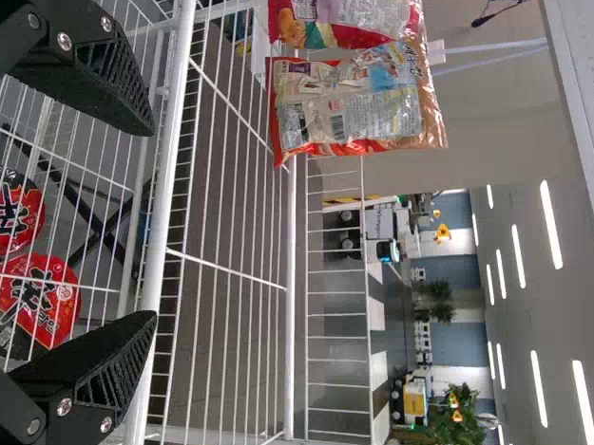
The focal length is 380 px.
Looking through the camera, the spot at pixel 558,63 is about 0.44 m away.
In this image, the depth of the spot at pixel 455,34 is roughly 1.58 m.
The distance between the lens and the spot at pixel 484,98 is 1.45 m.
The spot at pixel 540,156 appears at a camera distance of 1.67 m.
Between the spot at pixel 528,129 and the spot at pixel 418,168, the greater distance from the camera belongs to the spot at pixel 418,168.
